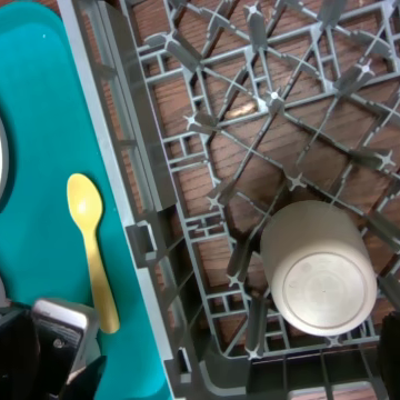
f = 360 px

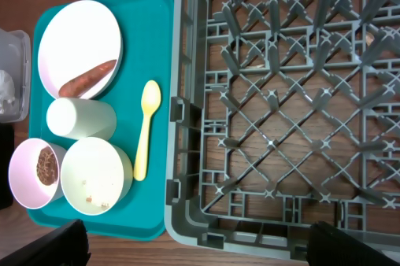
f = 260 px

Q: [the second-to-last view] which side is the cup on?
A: right
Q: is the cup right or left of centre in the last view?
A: left
